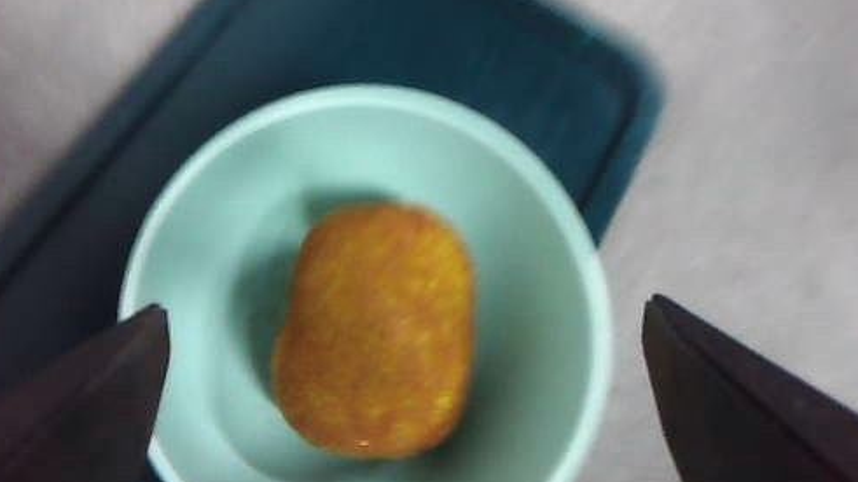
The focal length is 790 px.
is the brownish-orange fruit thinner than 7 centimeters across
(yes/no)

yes

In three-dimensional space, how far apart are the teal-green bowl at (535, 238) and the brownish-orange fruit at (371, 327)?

5.5 centimeters

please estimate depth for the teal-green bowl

22.9 centimeters

